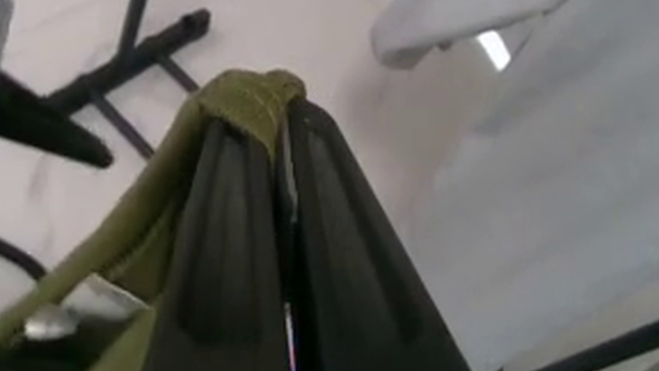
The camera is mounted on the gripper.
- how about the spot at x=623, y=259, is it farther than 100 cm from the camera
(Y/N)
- N
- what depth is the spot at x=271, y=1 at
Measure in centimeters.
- 135.8 cm
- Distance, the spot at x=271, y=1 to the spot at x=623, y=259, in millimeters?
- 949 mm
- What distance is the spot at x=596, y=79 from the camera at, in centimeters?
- 61.4 cm
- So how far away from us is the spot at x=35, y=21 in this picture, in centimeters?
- 112.3 cm
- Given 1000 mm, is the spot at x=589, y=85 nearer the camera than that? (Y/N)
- Y
